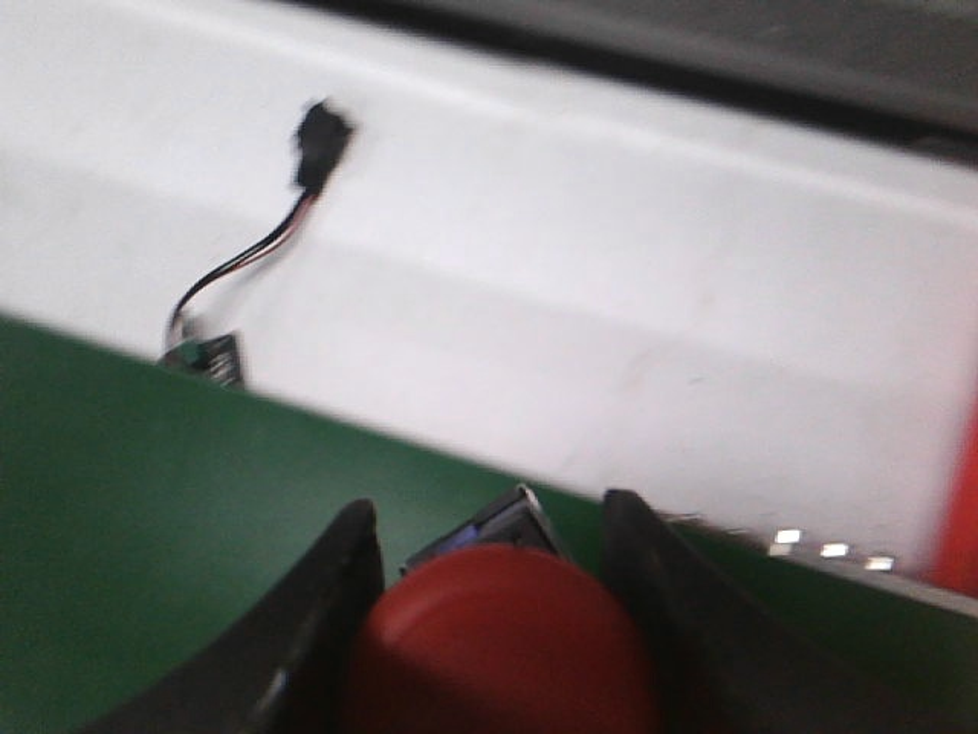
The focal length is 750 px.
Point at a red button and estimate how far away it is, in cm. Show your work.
Pixel: (505, 641)
Opposite edges: (361, 638), (637, 638)
Size in the image = 637 - 361 = 276 px
True size ≈ 3.2 cm
Depth = focal length · true size / size in the image = 750 · 3.2 / 276 = 8.7 cm
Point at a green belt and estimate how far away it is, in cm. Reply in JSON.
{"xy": [170, 537], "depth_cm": 25.8}
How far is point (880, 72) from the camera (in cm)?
27.0
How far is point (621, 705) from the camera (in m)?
0.08
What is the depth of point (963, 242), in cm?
31.1
